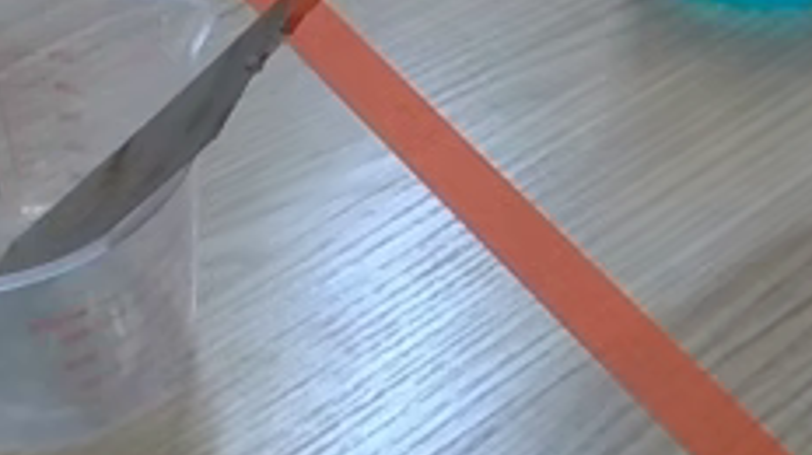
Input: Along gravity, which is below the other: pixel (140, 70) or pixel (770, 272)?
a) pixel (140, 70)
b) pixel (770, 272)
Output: b
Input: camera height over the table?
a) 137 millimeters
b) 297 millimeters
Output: b
